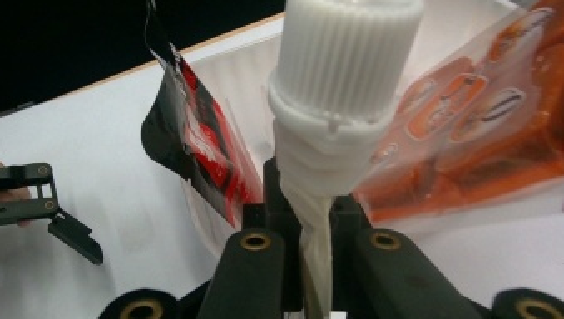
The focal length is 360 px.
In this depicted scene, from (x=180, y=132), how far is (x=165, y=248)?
15.3 cm

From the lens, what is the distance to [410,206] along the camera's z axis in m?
0.201

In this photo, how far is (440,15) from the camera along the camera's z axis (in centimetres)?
28.5

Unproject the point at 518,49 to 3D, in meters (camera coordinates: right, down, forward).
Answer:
(0.121, -0.057, 0.190)

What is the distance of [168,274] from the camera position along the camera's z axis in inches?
9.65

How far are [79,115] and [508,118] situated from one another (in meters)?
0.368

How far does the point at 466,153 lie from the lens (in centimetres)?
16.6

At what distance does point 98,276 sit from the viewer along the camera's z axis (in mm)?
250

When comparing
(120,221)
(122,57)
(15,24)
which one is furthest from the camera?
(122,57)

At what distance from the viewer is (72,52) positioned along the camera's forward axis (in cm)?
105.6

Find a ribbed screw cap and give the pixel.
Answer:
[353, 39]

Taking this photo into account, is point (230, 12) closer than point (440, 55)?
No

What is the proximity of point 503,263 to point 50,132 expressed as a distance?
400 mm

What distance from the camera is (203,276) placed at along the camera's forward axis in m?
0.242

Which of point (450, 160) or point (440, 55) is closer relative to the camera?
point (450, 160)

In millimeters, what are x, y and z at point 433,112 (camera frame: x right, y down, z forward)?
(93, -29, 226)

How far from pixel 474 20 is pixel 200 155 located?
0.245 m

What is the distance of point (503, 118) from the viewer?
0.155 metres
